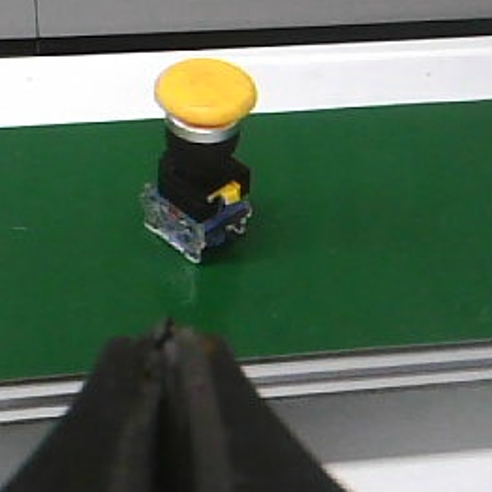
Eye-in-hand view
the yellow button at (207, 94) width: 36 millimetres
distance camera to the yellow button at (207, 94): 327 millimetres
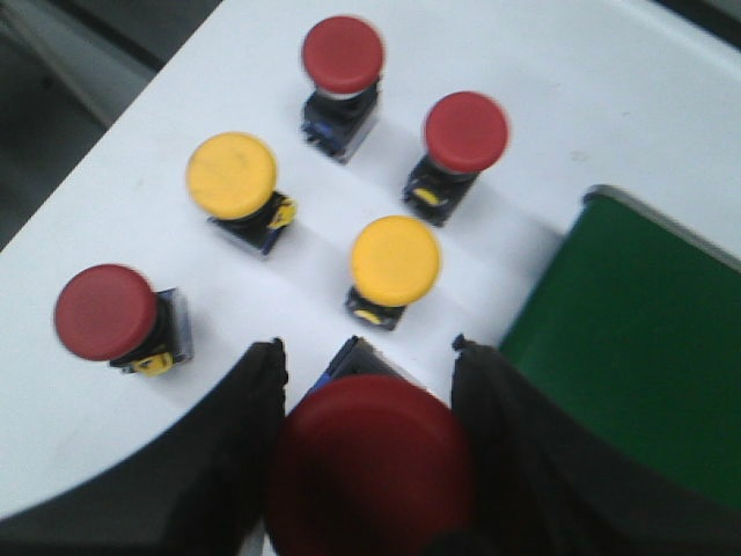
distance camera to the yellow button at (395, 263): 232 millimetres
